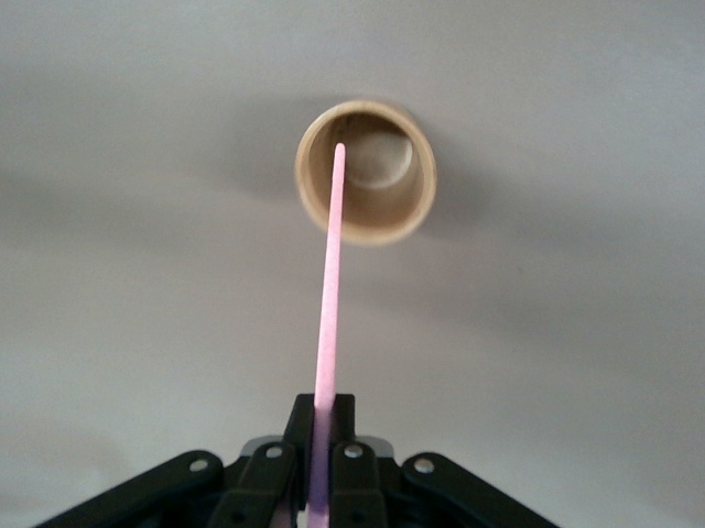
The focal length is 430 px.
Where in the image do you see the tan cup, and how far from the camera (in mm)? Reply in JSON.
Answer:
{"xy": [368, 172], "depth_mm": 359}

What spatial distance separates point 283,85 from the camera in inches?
13.46

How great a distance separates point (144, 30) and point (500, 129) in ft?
0.962

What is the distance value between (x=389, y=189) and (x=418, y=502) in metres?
0.277

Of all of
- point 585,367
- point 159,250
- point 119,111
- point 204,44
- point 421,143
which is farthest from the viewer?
point 585,367

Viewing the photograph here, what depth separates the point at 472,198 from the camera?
14.61 inches

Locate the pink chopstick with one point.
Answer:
(328,286)

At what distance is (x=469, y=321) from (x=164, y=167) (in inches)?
12.56

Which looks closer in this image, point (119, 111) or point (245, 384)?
point (119, 111)

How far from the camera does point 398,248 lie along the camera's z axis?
394 mm

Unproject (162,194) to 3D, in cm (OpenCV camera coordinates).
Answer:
(-17.5, -6.5, 38.5)

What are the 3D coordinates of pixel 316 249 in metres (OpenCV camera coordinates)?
(-0.036, -0.015, 0.399)

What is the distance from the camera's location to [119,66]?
34.3 cm

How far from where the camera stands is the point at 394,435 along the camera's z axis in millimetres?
488

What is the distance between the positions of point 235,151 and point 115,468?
44.6cm

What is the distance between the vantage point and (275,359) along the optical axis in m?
0.454

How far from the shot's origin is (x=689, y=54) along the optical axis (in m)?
0.317

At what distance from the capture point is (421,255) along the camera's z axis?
1.299 ft

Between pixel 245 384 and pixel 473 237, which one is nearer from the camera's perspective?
pixel 473 237
